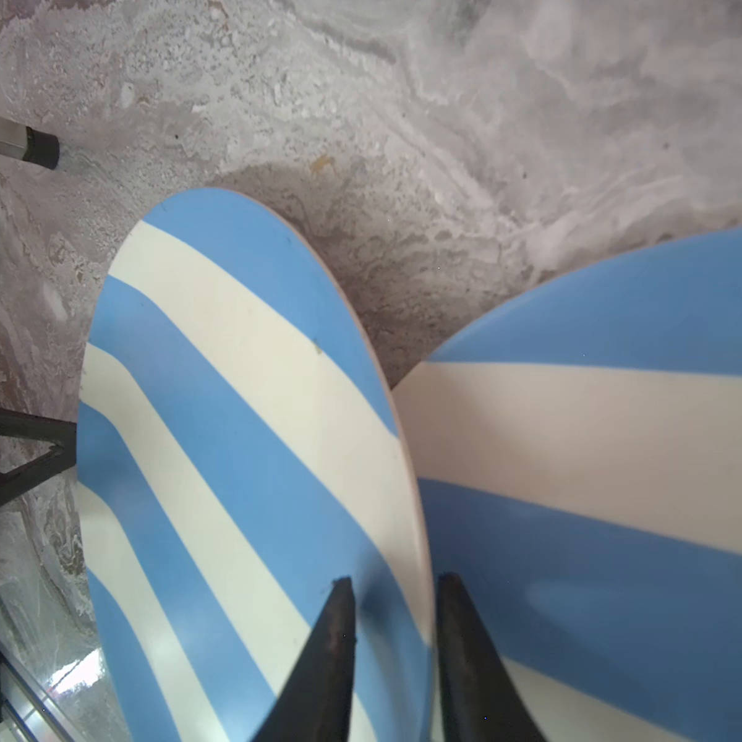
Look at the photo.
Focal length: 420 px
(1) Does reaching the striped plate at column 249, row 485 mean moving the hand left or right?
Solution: left
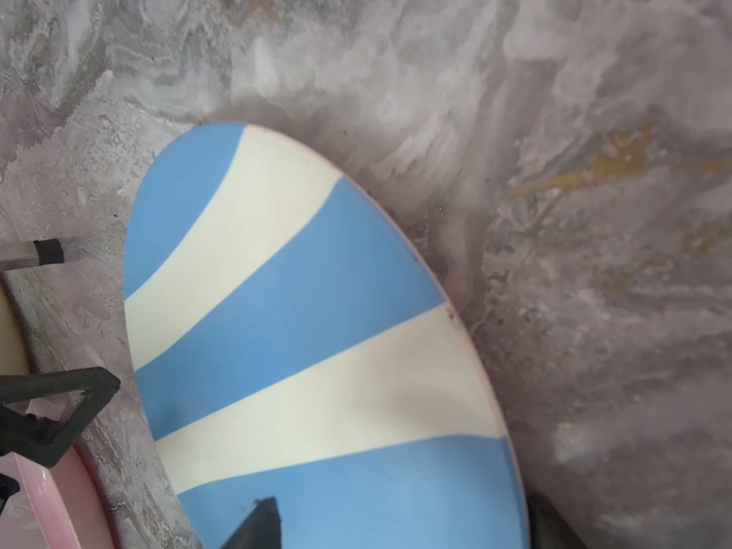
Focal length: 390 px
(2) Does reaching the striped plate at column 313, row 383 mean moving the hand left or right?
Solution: left
